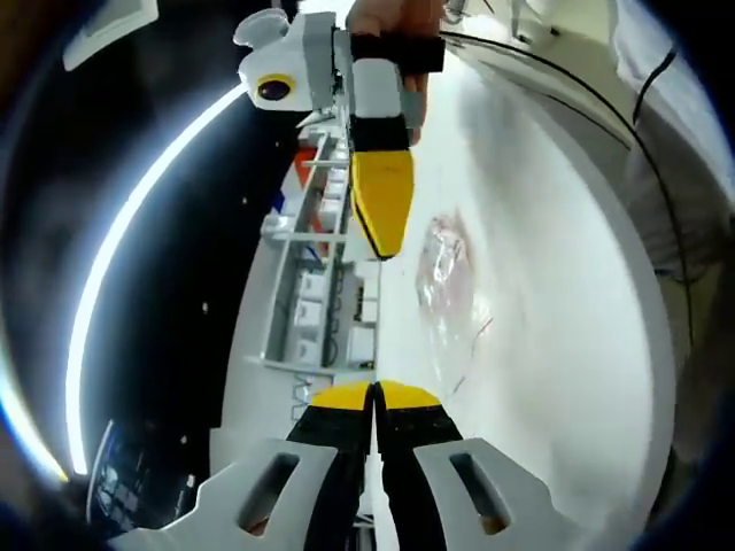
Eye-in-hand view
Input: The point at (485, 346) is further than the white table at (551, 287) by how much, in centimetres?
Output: 5.9
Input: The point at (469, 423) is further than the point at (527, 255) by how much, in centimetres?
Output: 3.5
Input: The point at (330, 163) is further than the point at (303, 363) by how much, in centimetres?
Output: 135.8
